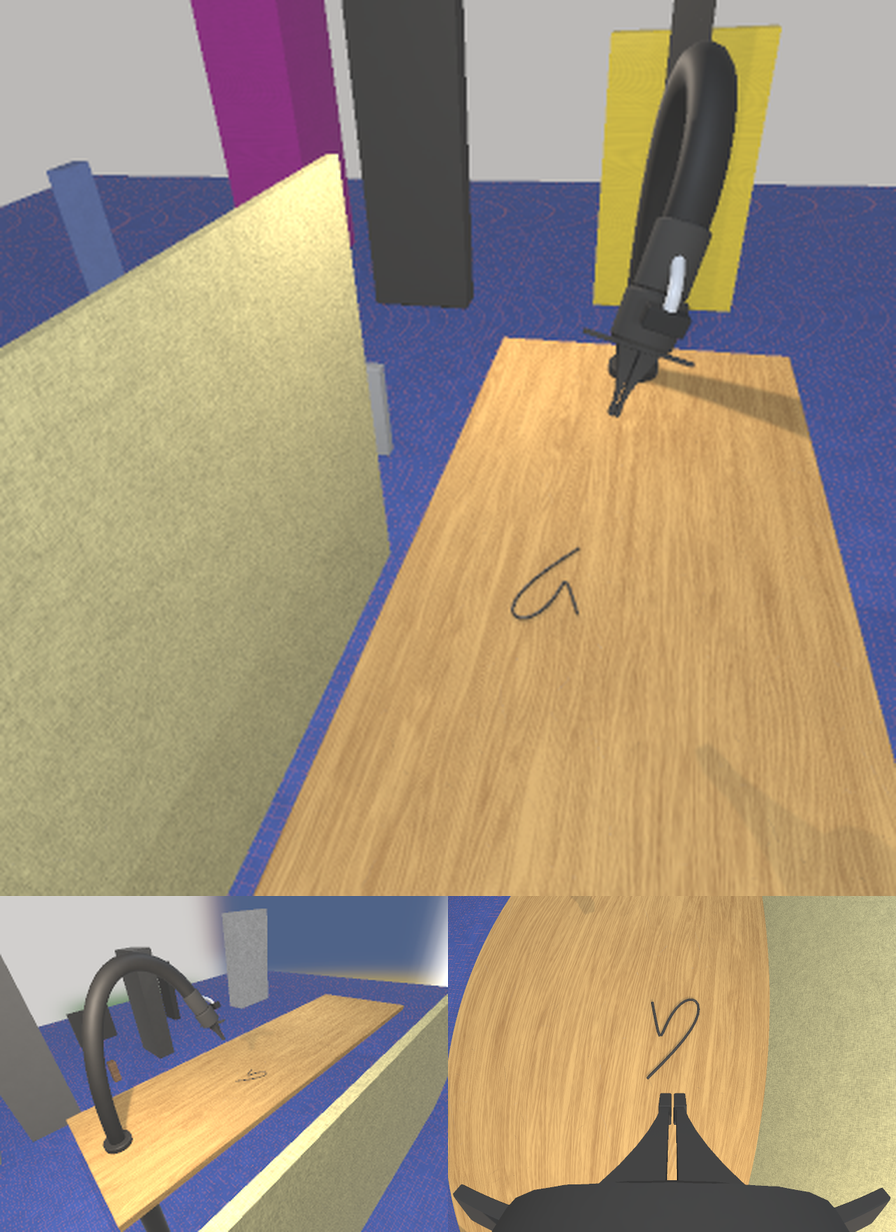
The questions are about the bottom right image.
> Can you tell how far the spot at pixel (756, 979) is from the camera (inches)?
Roughly 15.6 in.
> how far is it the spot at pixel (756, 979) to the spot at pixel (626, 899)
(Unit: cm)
Roughly 29.3 cm.
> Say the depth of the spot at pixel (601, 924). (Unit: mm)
Roughly 305 mm.
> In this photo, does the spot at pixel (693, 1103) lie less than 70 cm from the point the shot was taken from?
Yes.
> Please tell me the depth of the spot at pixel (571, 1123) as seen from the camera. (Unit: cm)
Roughly 27.8 cm.
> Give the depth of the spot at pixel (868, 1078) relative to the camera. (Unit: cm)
Roughly 41.4 cm.
